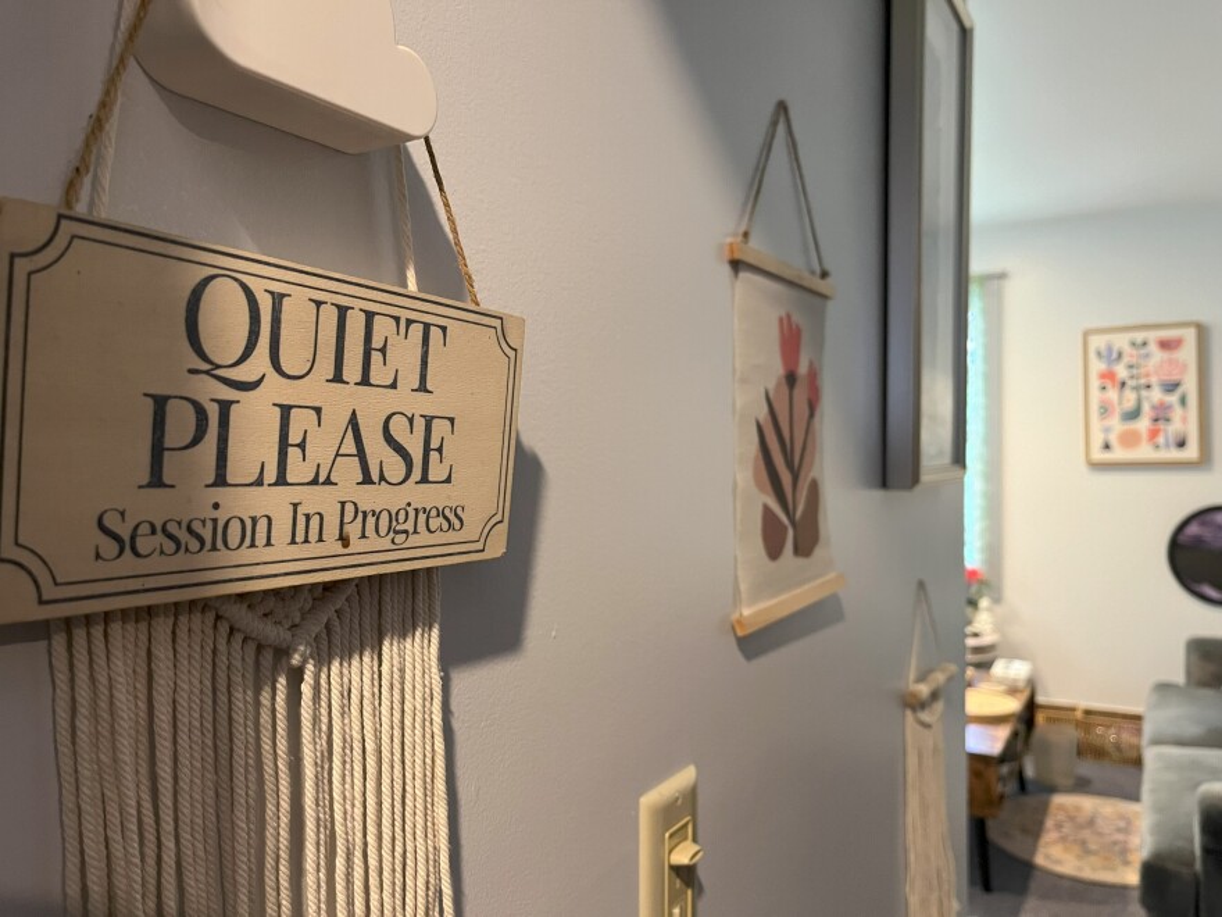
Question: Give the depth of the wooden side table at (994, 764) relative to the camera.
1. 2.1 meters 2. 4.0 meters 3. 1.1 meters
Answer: 2.

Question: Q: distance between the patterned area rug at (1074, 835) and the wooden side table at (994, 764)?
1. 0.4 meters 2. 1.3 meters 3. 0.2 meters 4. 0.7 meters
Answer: 4.

